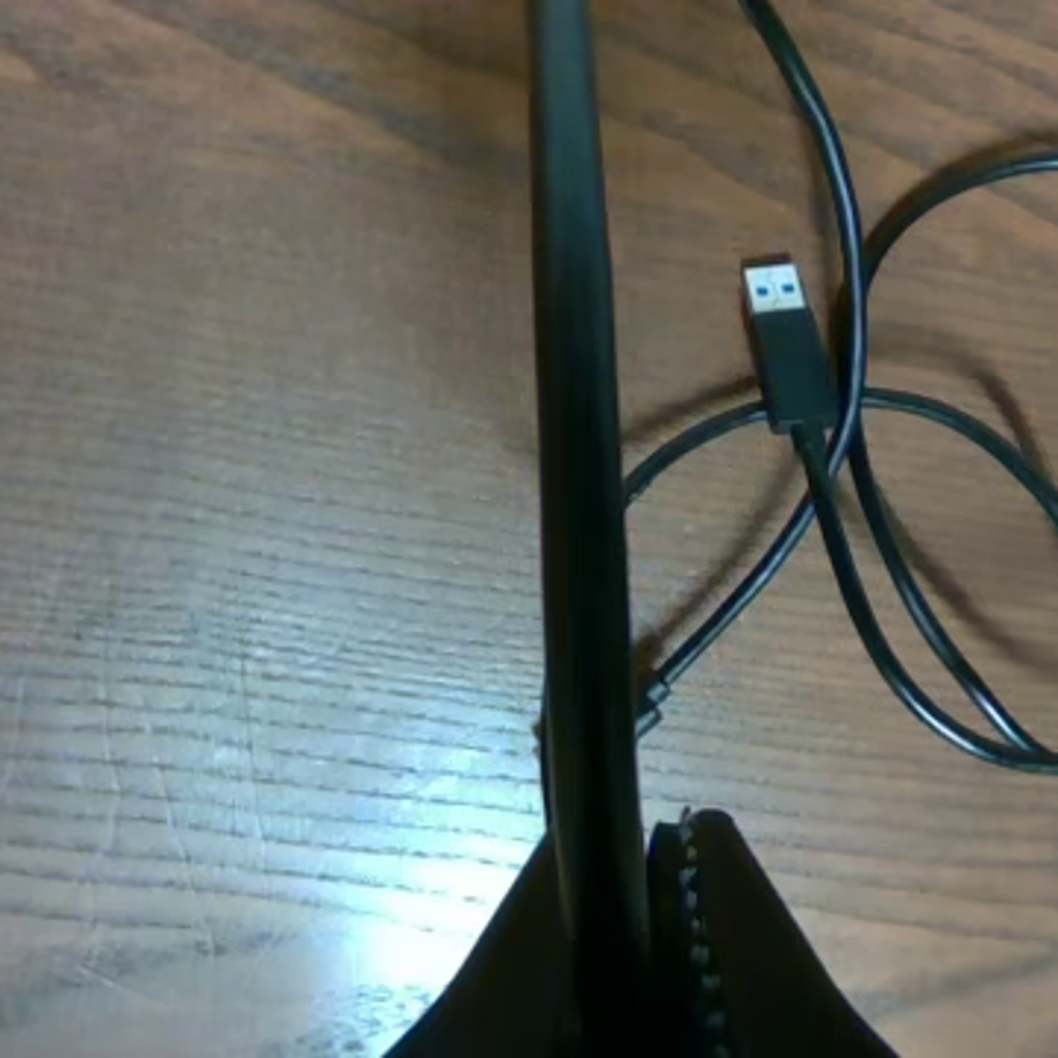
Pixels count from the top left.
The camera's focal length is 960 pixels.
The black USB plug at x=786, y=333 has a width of 1.6cm.
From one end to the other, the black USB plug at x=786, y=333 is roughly 4.1cm.
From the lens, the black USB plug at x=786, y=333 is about 21.8cm away.
